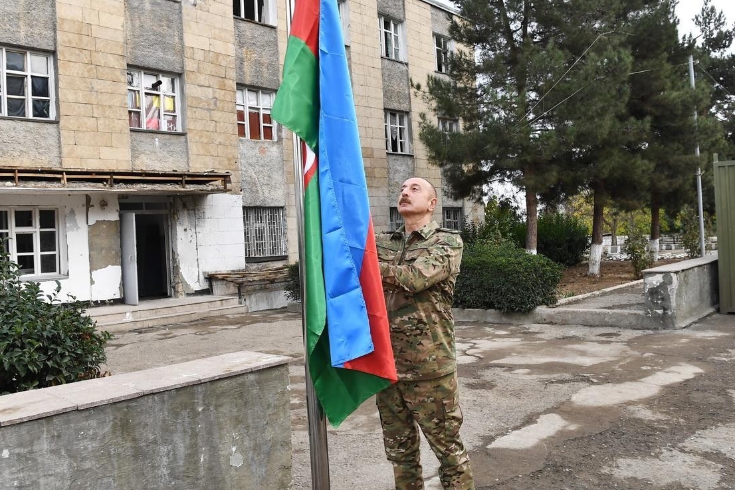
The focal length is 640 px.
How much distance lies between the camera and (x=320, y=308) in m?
2.58

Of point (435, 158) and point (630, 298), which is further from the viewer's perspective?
point (435, 158)

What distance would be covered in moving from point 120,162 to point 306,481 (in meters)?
11.7

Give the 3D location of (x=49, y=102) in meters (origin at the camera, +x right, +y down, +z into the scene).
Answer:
(-6.71, -3.02, 13.39)

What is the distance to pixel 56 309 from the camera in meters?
4.09

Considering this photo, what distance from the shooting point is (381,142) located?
67.6 ft

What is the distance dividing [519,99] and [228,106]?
734cm

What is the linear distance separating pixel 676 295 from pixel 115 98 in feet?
39.4

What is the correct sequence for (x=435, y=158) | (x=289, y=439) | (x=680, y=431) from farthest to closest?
1. (x=435, y=158)
2. (x=680, y=431)
3. (x=289, y=439)

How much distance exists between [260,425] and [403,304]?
41.3 inches

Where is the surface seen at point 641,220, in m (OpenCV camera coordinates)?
(19.95, -1.80, 46.25)

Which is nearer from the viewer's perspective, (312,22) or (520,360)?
(312,22)

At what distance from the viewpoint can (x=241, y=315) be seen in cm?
1493

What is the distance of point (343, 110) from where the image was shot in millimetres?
2621

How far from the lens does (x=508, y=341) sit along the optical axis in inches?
380

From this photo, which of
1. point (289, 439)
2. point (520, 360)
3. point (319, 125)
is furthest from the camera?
point (520, 360)

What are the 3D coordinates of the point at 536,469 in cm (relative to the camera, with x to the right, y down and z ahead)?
(114, 151, 432)

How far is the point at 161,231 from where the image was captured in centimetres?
1659

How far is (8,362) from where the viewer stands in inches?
137

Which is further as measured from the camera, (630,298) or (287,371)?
(630,298)

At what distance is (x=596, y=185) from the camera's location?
18212 mm

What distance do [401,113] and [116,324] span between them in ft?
41.5

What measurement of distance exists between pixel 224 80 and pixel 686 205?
16.6 m
